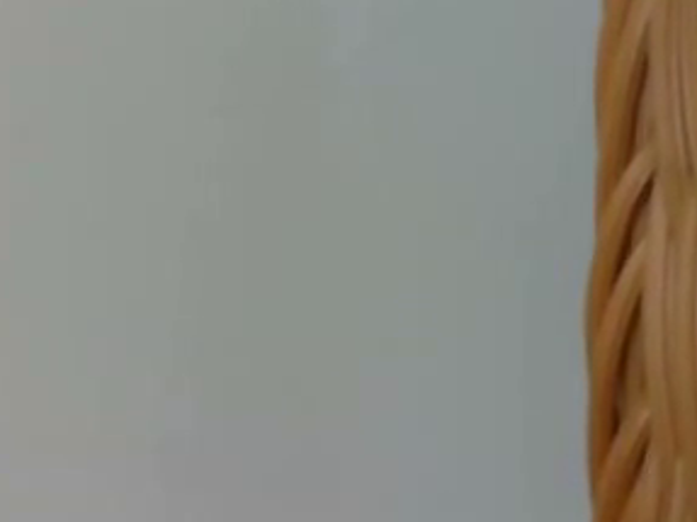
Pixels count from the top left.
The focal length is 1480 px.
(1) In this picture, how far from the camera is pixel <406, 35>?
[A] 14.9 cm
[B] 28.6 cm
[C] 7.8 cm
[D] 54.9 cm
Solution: B
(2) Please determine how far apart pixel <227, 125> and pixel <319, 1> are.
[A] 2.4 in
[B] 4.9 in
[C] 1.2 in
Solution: C
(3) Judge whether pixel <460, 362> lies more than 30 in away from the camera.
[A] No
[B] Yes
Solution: A
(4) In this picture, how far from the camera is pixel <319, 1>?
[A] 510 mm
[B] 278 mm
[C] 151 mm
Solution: B
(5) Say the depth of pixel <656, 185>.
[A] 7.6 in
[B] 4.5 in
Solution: B
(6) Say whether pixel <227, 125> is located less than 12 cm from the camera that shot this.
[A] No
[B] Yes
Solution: A
